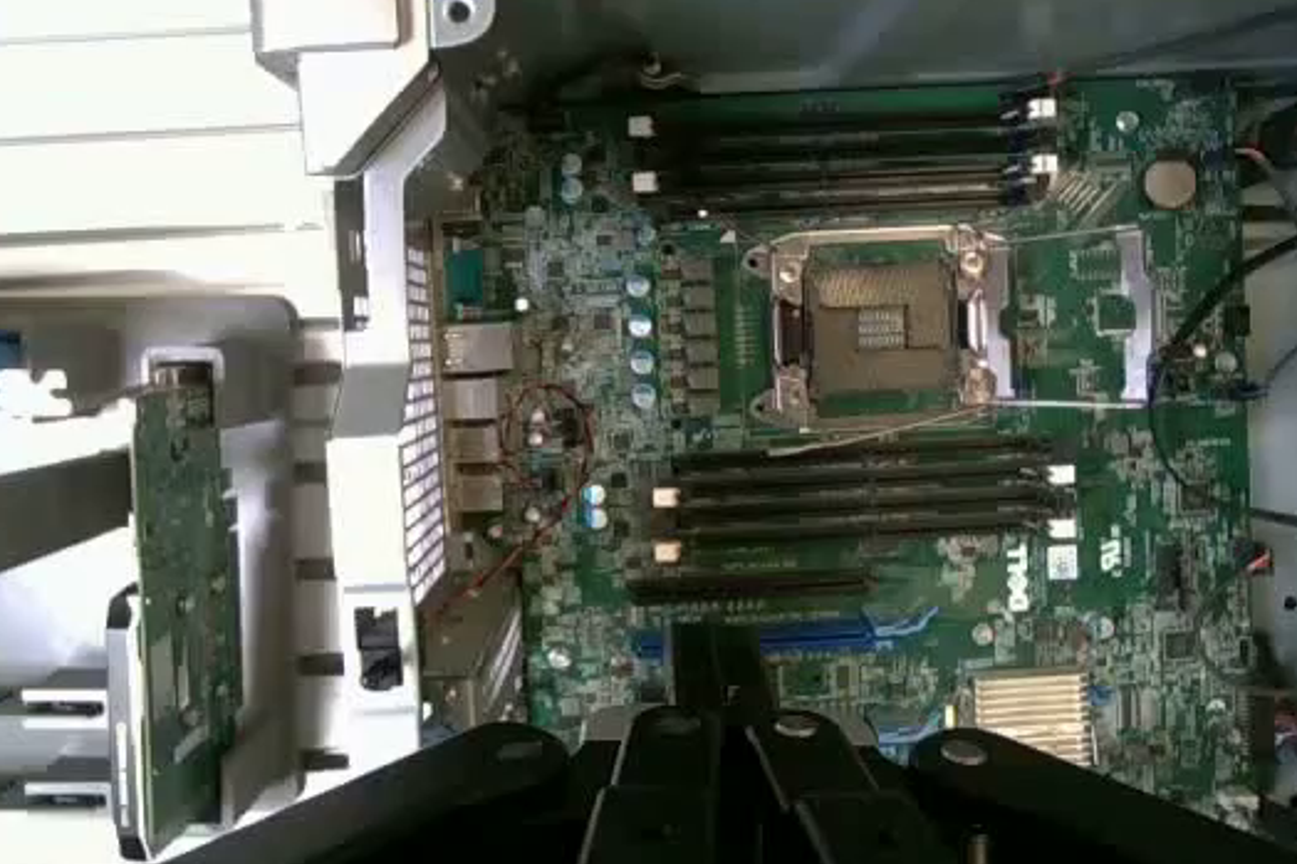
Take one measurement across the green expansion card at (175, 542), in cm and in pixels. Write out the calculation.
Actual span: about 16.2 cm
Edge pixels: (175, 367), (175, 835)
Span in pixels = 835 - 367 = 468 px
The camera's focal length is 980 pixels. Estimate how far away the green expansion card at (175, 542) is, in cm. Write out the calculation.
Distance = focal length * actual span / span in pixels = 980 * 16.2 / 468 = 33.9 cm
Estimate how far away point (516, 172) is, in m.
0.372
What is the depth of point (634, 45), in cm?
30.1
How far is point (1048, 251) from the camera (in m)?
0.373
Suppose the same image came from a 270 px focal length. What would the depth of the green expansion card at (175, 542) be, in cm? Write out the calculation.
Distance = focal length * actual span / span in pixels = 270 * 16.2 / 468 = 9.3 cm
